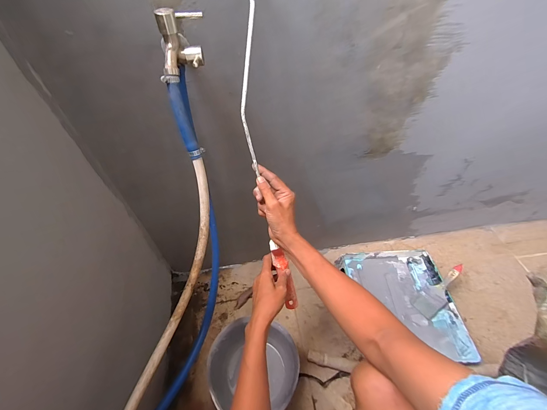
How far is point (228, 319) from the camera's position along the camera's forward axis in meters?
0.831

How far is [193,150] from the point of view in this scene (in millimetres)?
439

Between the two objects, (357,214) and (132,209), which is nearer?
(132,209)

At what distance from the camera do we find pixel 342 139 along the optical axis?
0.651 m

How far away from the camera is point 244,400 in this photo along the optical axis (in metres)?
0.357

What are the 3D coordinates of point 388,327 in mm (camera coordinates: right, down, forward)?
(167, 179, 380)

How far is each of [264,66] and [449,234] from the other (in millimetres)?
940

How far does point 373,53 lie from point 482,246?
2.821ft

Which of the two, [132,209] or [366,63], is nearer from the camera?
[366,63]

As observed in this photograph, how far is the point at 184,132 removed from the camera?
0.426m

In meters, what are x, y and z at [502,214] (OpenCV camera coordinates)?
(0.890, 0.039, 1.033)

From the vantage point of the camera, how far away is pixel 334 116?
1.982ft

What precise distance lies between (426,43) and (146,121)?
1.858ft

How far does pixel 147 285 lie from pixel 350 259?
647 mm

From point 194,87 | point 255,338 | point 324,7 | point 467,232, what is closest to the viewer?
point 255,338

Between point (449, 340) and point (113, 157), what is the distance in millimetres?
1010

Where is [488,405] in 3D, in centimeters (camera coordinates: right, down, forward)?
(18.0, 16.8, 21.7)

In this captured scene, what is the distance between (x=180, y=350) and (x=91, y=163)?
1.889 ft

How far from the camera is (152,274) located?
774 mm

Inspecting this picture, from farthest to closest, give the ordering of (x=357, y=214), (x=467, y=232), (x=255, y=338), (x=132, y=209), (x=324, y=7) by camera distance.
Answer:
1. (x=467, y=232)
2. (x=357, y=214)
3. (x=132, y=209)
4. (x=324, y=7)
5. (x=255, y=338)

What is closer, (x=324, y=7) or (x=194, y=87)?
(x=324, y=7)

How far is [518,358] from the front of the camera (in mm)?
403

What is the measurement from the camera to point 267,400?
1.213 ft
